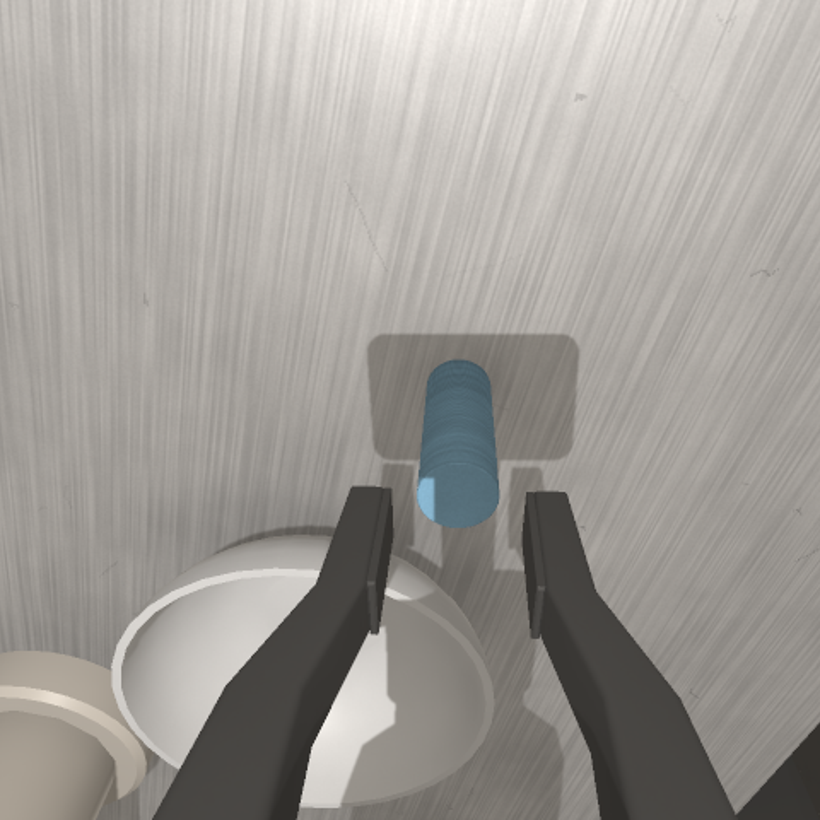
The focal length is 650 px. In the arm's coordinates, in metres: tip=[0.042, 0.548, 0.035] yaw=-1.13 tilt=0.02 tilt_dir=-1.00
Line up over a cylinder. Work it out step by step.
Cylinder: at (458, 446)
Spot straight below the gripper: (458, 492)
Offset right in the image ≈ 0.000 m
Offset up in the image ≈ 0.009 m
Image right, in the arm's axes = (cos(yaw), sin(yaw)) = (cos(-1.13), sin(-1.13)) = (0.427, -0.904)
Image up, in the arm's axes = (-sin(yaw), cos(yaw)) = (0.904, 0.427)
Move = offset right · image right + offset up · image up = 0.000 · (0.427, -0.904) + 0.009 · (0.904, 0.427) = (0.008, 0.004) m
Target = tip + move = (0.042, 0.548) + (0.008, 0.004) = (0.050, 0.552) m
Length of the move = √(0.008² + 0.004²) = 0.009 m
Lined up already (within 0.02 m)? 0.009 < 0.02, so yes
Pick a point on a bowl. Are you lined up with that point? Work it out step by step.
Bowl: at (381, 706)
Spot straight below the gripper: (458, 492)
Offset right in the image ≈ -0.029 m
Offset up in the image ≈ -0.146 m
Image right, in the arm's axes = (cos(yaw), sin(yaw)) = (cos(-1.13), sin(-1.13)) = (0.427, -0.904)
Image up, in the arm's axes = (-sin(yaw), cos(yaw)) = (0.904, 0.427)
Move = offset right · image right + offset up · image up = -0.029 · (0.427, -0.904) + (-0.146) · (0.904, 0.427) = (-0.144, -0.036) m
Target = tip + move = (0.042, 0.548) + (-0.144, -0.036) = (-0.102, 0.512) m
Length of the move = √((-0.144)² + (-0.036)²) = 0.148 m
Lined up (within 0.02 m)? 0.148 ≥ 0.02, so no
